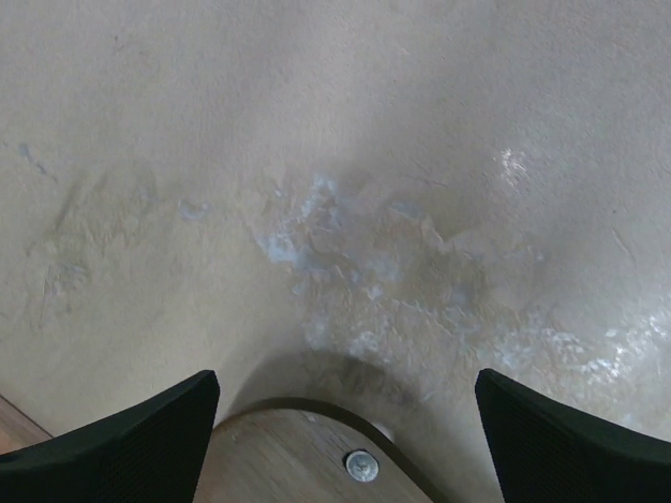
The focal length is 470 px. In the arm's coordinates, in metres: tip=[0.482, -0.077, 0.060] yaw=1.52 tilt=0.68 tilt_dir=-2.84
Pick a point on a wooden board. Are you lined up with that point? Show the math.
Wooden board: at (274, 471)
Spot straight below the gripper: (376, 340)
Gap right in the image: about -0.033 m
Gap up in the image: about -0.047 m
Image right, in the arm's axes = (cos(yaw), sin(yaw)) = (cos(1.52), sin(1.52)) = (0.051, 0.999)
Image up, in the arm's axes = (-sin(yaw), cos(yaw)) = (-0.999, 0.051)
Move = gap right * image right + gap up * image up = -0.033 * (0.051, 0.999) + (-0.047) * (-0.999, 0.051) = (0.045, -0.035) m
Target = tip + move = (0.482, -0.077) + (0.045, -0.035) = (0.527, -0.112) m
Distance to move = sqrt(0.045^2 + (-0.035)^2) = 0.057 m
Lined up (within 0.02 m)? 0.057 >= 0.02, so no
